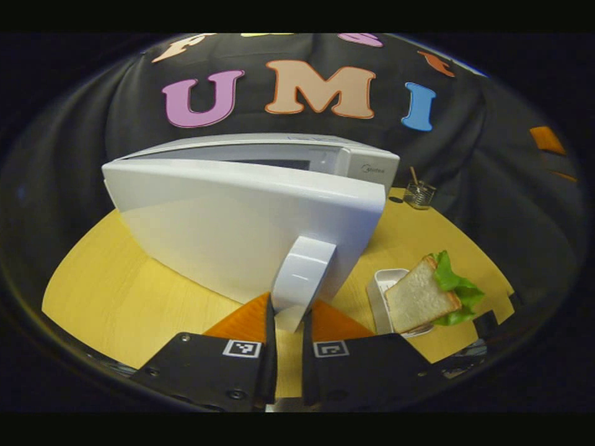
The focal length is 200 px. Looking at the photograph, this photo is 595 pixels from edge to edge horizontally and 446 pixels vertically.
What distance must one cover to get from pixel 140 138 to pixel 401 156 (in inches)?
39.41

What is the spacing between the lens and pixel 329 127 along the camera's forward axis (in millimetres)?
549

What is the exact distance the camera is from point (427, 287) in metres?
0.18

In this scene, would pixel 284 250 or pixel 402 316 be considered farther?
pixel 402 316

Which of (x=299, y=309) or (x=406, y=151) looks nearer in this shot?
(x=299, y=309)

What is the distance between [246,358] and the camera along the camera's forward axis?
0.06m

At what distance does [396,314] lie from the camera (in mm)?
213

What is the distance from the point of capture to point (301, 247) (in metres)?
0.10

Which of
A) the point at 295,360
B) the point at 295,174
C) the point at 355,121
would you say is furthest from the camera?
the point at 355,121

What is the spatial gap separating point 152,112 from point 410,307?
93.6 cm

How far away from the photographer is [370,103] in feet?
1.64

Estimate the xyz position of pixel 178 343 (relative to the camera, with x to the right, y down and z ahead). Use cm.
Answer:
(-5.2, 6.1, 6.0)

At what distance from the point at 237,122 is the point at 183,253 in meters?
0.53

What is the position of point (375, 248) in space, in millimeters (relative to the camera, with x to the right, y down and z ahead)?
(161, 60, 382)

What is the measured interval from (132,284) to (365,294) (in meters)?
0.41

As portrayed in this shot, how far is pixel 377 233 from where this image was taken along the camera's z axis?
0.42 meters

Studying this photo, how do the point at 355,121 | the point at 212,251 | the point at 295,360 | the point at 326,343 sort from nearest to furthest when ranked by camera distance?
1. the point at 326,343
2. the point at 212,251
3. the point at 295,360
4. the point at 355,121

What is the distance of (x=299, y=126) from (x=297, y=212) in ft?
1.83

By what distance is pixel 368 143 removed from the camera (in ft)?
1.94

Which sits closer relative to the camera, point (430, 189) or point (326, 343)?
point (326, 343)

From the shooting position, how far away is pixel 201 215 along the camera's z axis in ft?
0.42

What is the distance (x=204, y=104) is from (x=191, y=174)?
1.989 feet

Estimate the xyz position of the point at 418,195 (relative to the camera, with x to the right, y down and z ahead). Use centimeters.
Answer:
(40.0, -10.4, 55.9)
